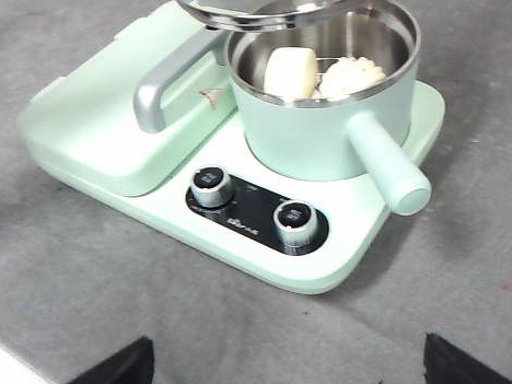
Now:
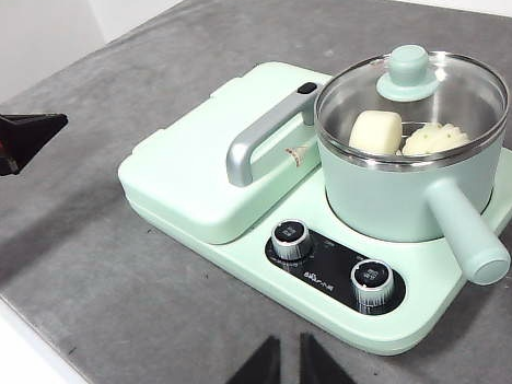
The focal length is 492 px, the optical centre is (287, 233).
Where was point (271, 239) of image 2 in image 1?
[191, 187]
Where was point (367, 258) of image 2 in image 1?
[289, 199]
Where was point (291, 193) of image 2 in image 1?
[210, 138]
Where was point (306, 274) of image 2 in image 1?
[230, 220]
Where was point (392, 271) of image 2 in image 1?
[315, 210]
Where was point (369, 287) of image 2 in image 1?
[293, 227]
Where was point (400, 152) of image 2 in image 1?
[317, 90]
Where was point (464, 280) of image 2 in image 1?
[387, 212]
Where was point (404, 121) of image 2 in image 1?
[318, 57]
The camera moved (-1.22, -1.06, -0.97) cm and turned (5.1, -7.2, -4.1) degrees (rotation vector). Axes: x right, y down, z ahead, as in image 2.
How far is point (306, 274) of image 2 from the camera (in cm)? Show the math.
In image 1: (230, 220)
Lens distortion: small
Without the rotation = (230, 220) rotated by (-5.1, 7.2, 4.1) degrees = (292, 262)
Parallax in x = 292 − 306 = -14 px
Pixels from centre = 292 − 287 = 5 px
Depth = (focal length × move right − pixels from centre × move ahead) / parallax = (492 × (-1.22) − 5 × (-0.97)) / (-14) = (-600.24 − (-4.85)) / (-14) = -595.39 / (-14) = 42.5 cm
